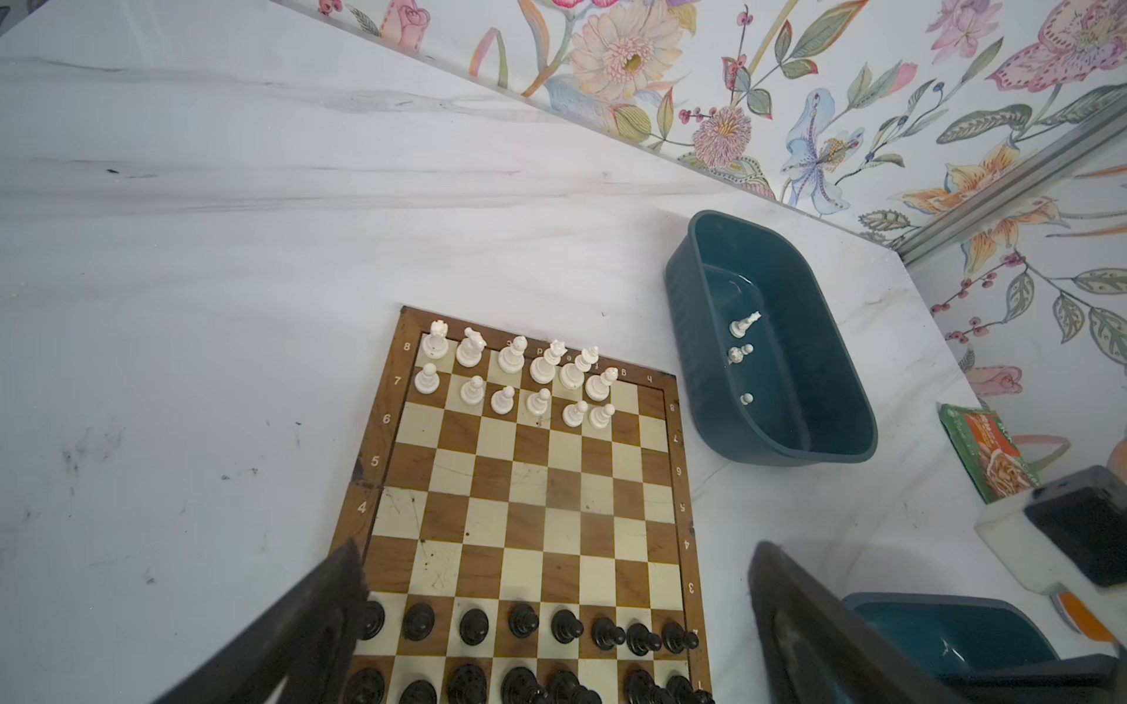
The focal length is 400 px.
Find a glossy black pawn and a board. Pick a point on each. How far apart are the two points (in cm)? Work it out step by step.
Glossy black pawn: at (608, 636), depth ≈ 23.4 cm
Board: at (495, 511), depth ≈ 25.1 cm
Difference across the image ≈ 9.4 cm
Depth difference = 25.1 - 23.4 = 1.7 cm
Straight-line distance = √(difference across the image² + depth difference²) = √(9.4² + 1.7²) = 9.6 cm
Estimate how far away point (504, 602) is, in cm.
23.0
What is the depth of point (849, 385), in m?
0.376
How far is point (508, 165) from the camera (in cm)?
43.4
